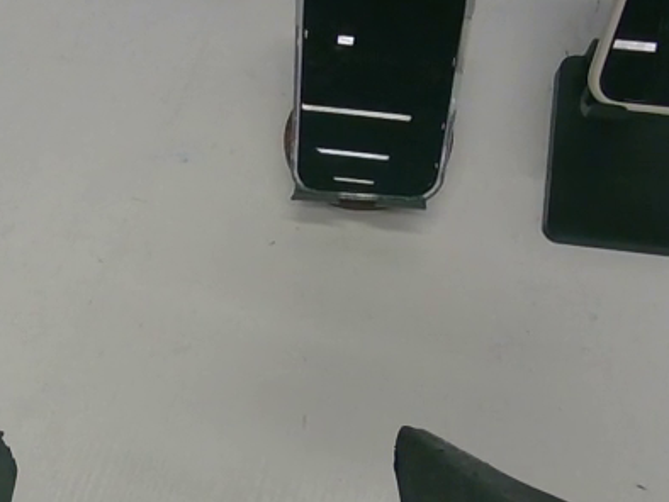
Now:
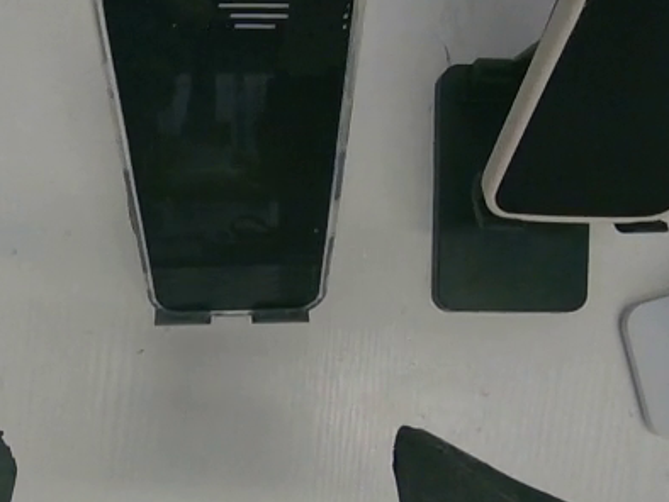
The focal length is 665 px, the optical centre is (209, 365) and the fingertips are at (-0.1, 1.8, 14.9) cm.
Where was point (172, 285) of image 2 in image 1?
[314, 160]
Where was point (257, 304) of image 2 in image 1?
[382, 189]
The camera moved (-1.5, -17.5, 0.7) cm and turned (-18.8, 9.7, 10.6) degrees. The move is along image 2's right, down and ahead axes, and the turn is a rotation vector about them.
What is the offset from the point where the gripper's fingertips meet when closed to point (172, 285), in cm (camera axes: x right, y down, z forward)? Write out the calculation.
Match in image 1: (314, 160)
Lens distortion: small
With the camera's turn undone = (314, 160) rotated by (18.8, -9.7, -10.6) degrees = (140, -122)
Disparity in y = -122 − 285 = -407 px
Pixels from centre = -122 − 365 = -487 px
Depth = (focal length × move down − pixels from centre × move ahead) ÷ disparity = (665 × (-17.5) − (-487) × 0.7) ÷ (-407) = (-11637.5 − (-340.9)) ÷ (-407) = -11296.6 ÷ (-407) = 27.8 cm
Right of the camera = (x − centre x) × depth ÷ focal length = (172 − 209) × 27.8 ÷ 665 = -1.5 cm
Down from the camera = (y − centre y) × depth ÷ focal length = (285 − 365) × 27.8 ÷ 665 = -3.3 cm
Offset = (right, down, depth) − fingertips = (-1.5, -3.3, 27.8) − (-0.1, 1.8, 14.9) = (-1.4, -5.1, 12.9) cm
Would the fingertips close on that exact spot? no
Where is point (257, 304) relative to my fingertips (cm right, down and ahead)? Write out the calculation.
Match in image 1: (382, 189)
Lens distortion: small
With the camera's turn undone = (382, 189) rotated by (18.8, -9.7, -10.6) degrees = (222, -91)
Disparity in y = -91 − 304 = -395 px
Pixels from centre = -91 − 365 = -456 px
Depth = (focal length × move down − pixels from centre × move ahead) ÷ disparity = (665 × (-17.5) − (-456) × 0.7) ÷ (-395) = (-11637.5 − (-319.2)) ÷ (-395) = -11318.3 ÷ (-395) = 28.7 cm
Right of the camera = (x − centre x) × depth ÷ focal length = (257 − 209) × 28.7 ÷ 665 = 2.1 cm
Down from the camera = (y − centre y) × depth ÷ focal length = (304 − 365) × 28.7 ÷ 665 = -2.6 cm
Offset = (right, down, depth) − fingertips = (2.1, -2.6, 28.7) − (-0.1, 1.8, 14.9) = (2.2, -4.4, 13.8) cm
Would the fingertips close on that exact spot? no
